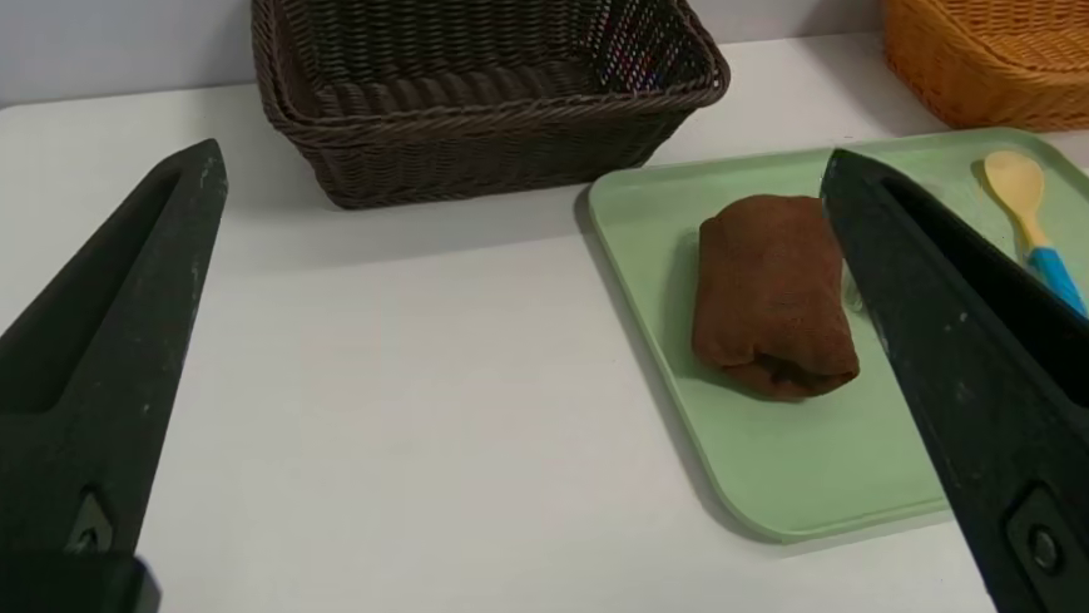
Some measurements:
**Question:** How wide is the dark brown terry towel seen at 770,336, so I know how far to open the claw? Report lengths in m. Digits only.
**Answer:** 0.079

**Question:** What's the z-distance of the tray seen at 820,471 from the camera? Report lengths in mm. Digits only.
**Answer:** 420

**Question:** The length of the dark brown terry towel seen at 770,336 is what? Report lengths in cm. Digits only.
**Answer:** 11.9

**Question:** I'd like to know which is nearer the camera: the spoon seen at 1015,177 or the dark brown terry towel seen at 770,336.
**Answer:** dark brown terry towel

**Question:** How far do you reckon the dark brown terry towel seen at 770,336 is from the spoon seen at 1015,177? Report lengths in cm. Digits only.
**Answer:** 31.3

